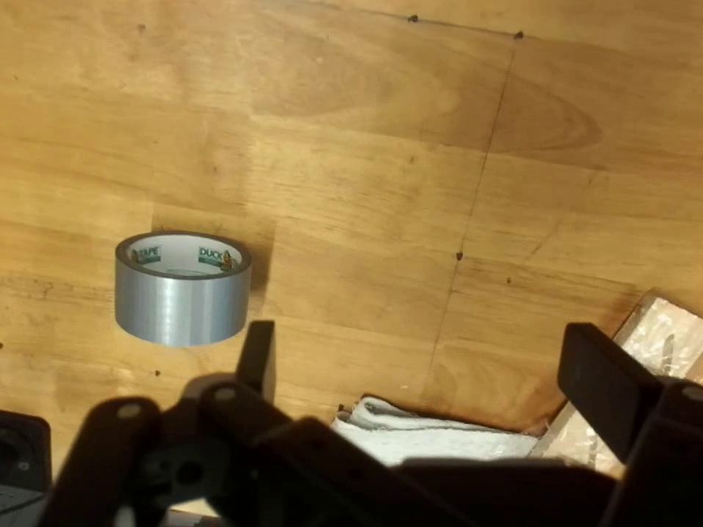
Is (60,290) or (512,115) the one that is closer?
(512,115)

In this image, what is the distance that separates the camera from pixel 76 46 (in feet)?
1.187

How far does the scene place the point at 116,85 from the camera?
0.370 m

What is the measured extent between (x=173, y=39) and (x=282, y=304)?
0.208m

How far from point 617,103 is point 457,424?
27.1 centimetres

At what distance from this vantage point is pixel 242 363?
0.129 m

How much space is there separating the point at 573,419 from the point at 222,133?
34.6cm

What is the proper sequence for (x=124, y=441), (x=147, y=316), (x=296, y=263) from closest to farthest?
(x=124, y=441)
(x=147, y=316)
(x=296, y=263)

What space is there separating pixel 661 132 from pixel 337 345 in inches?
10.85

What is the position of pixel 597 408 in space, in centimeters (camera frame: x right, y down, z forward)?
(6.4, 3.8, 14.4)

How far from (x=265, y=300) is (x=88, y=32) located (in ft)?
0.749

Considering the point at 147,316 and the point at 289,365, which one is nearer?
the point at 147,316

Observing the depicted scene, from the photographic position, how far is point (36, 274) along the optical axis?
42.4cm

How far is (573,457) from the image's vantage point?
44.1cm

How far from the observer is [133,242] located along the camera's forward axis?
14.57 inches

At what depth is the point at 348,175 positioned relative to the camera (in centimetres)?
38.9

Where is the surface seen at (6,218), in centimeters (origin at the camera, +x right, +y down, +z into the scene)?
(-27.1, -3.5, 40.8)

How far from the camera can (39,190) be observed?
39.9cm

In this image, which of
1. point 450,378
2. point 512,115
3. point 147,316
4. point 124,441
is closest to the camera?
point 124,441

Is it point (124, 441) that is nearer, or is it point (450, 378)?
point (124, 441)

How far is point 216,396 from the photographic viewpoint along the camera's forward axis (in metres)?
0.112

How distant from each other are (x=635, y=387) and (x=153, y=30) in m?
0.356

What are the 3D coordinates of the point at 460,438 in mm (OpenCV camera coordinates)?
(91, 147, 456)
